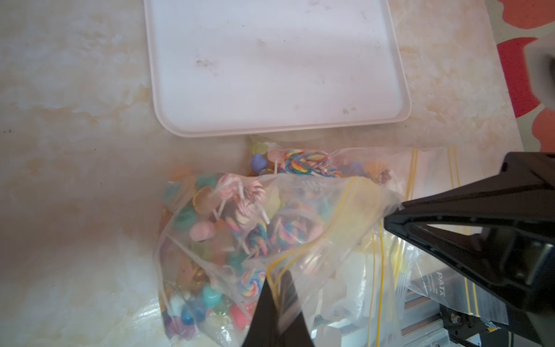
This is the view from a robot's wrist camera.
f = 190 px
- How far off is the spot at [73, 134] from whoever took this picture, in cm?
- 19.3 cm
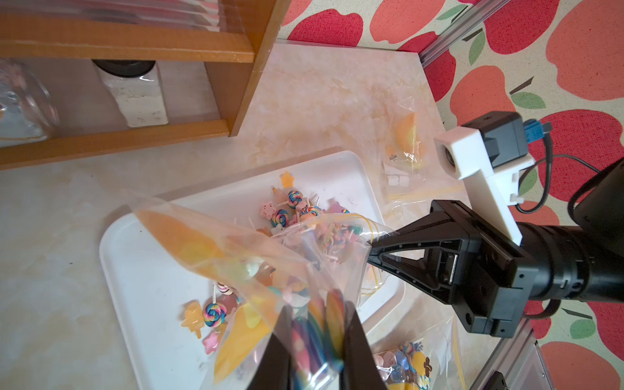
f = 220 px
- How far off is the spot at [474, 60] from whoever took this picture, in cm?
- 56.8 cm
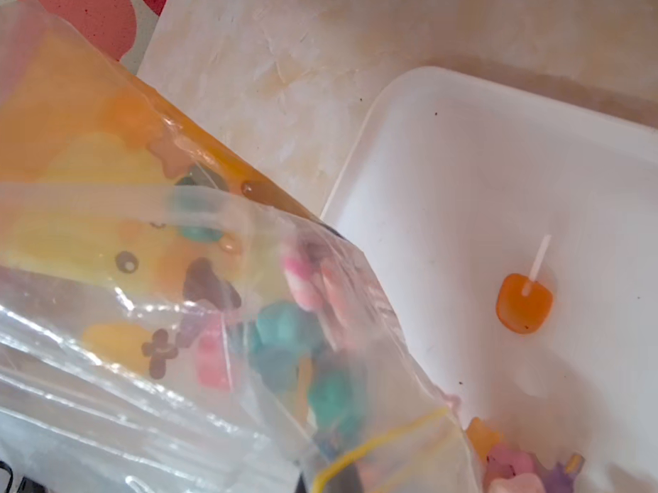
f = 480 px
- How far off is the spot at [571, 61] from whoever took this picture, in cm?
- 21.5 cm
